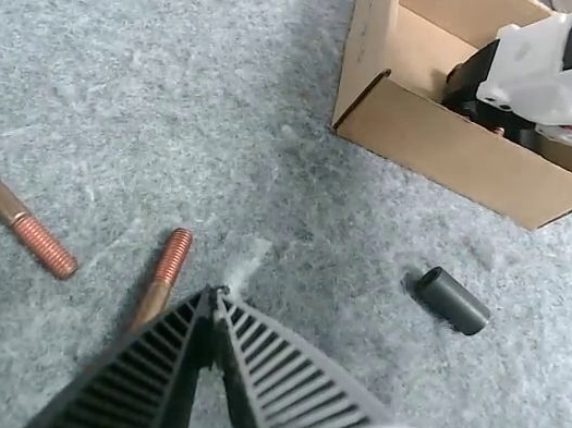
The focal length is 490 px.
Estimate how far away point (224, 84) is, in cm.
26.8
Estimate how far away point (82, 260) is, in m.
0.20
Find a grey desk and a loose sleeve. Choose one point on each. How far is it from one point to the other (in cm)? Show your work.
Grey desk: pixel (167, 74), depth ≈ 25.6 cm
Loose sleeve: pixel (453, 301), depth ≈ 24.3 cm
Gap in the image plane ≈ 18.4 cm
Depth gap = 25.6 - 24.3 = 1.3 cm
Total distance = √(gap in the image plane² + depth gap²) = √(18.4² + 1.3²) = 18.4 cm
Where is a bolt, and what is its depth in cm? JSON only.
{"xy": [162, 276], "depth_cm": 19.8}
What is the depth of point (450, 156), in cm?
27.4
